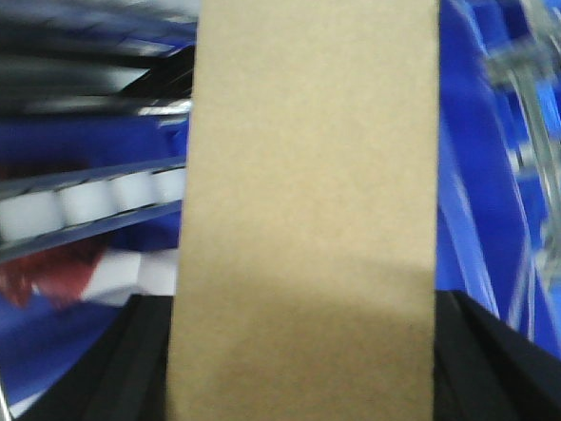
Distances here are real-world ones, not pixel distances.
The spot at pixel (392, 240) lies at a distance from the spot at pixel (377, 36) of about 1.6 in.
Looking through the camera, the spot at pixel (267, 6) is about 3.8 in away.
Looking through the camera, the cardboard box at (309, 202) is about 3.7 in away.
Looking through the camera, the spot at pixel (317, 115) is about 3.7 in away.
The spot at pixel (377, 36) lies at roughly 3.7 in from the camera.
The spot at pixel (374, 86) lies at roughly 3.7 in from the camera.
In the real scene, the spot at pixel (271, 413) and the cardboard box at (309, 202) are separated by 1.6 in, point to point.
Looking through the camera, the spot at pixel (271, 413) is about 3.5 in away.
